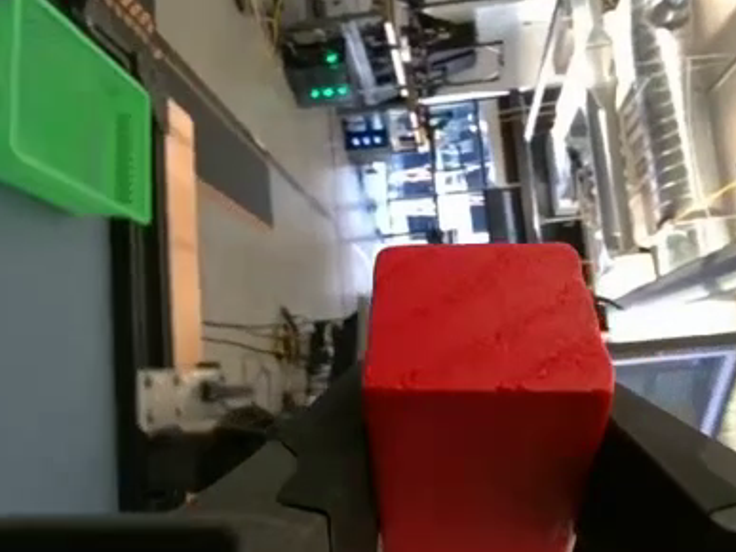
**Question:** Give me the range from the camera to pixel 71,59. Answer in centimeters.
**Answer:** 45.6 centimeters

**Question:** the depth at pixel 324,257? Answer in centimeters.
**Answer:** 504.1 centimeters

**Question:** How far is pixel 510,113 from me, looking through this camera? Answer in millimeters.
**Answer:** 5478 millimeters

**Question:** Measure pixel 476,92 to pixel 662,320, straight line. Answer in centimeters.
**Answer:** 254.0 centimeters

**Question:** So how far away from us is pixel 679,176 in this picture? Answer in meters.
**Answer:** 3.910 meters

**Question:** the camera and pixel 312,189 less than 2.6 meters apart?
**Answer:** no

